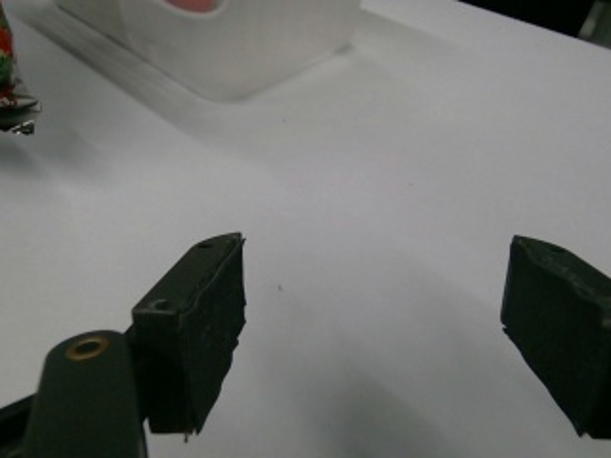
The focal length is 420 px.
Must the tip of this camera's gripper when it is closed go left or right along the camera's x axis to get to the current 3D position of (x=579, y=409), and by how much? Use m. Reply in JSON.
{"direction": "right", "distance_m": 0.032}

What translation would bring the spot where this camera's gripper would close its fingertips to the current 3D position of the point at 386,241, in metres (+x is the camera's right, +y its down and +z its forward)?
(0.018, -0.001, 0.064)

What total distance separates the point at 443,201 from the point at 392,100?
89 millimetres

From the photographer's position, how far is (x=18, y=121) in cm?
18.4

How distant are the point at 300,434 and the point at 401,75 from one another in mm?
230

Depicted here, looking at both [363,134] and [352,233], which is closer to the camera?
[352,233]

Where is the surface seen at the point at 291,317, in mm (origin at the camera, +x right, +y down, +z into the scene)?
(-5, 32, 151)

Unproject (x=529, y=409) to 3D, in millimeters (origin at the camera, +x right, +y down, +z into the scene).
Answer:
(72, 58, 128)

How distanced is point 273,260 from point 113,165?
0.098 meters

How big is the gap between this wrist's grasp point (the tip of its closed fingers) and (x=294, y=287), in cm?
5.4

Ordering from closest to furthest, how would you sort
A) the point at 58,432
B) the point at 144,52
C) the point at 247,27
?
1. the point at 58,432
2. the point at 247,27
3. the point at 144,52

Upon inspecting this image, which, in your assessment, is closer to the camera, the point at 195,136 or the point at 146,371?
the point at 146,371

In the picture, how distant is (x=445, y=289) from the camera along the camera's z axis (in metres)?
0.159

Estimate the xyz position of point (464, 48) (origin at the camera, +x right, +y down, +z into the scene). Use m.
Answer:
(0.119, -0.135, 0.302)

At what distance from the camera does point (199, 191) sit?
194 millimetres

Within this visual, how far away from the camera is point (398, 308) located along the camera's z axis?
153 millimetres

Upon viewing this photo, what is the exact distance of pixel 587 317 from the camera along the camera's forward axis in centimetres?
6.8

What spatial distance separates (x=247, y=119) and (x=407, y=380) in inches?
6.39

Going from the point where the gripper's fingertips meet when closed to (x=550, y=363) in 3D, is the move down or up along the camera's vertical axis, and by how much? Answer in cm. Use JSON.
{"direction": "down", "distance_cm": 2.0}

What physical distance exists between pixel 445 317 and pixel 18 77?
0.661 feet

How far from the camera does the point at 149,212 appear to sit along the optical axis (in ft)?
0.608

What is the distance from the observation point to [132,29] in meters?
0.251

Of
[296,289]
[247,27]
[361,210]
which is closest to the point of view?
[296,289]

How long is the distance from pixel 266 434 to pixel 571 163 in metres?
0.204

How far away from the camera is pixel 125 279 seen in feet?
0.531

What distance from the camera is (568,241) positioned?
0.579ft

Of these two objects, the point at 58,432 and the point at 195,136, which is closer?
the point at 58,432
